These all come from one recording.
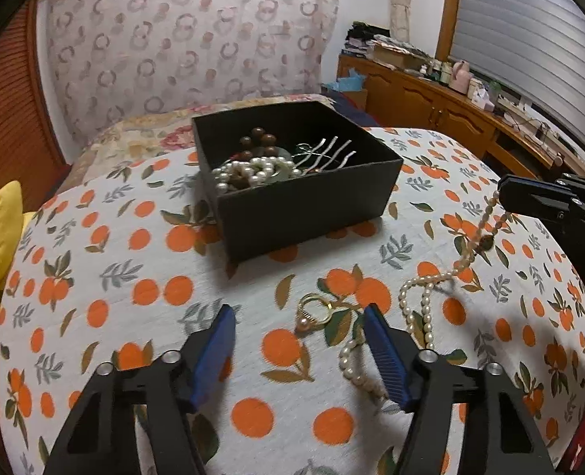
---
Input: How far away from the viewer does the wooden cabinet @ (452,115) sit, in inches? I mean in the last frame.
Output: 42.3
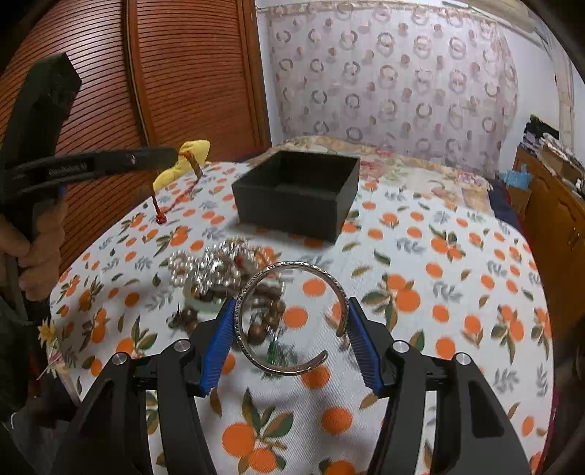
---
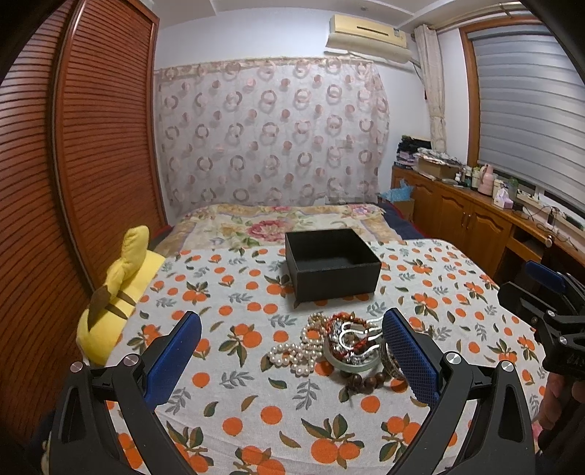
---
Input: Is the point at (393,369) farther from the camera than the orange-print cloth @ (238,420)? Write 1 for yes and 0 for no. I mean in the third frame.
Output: 1
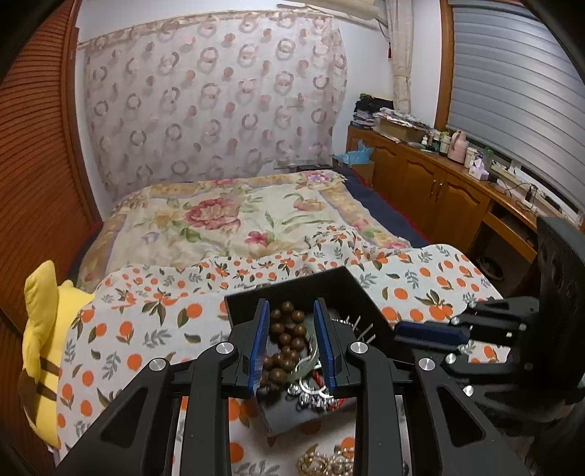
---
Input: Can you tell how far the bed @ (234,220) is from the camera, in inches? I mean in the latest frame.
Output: 36.6
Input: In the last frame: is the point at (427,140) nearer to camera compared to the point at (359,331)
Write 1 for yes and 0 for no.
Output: 0
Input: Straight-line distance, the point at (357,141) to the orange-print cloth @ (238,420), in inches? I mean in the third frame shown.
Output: 91.5
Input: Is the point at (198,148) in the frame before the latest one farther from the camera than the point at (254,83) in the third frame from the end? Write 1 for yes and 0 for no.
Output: 1
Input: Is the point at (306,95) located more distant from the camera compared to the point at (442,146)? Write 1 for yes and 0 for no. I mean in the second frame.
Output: 1
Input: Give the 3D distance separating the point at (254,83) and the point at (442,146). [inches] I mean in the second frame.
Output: 64.0
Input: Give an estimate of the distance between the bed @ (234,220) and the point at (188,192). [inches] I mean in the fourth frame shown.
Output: 16.4
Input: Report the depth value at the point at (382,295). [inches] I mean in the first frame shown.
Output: 5.8
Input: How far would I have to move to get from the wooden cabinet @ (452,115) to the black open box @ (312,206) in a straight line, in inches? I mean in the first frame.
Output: 58.0
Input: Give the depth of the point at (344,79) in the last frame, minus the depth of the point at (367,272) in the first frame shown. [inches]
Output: 57.2
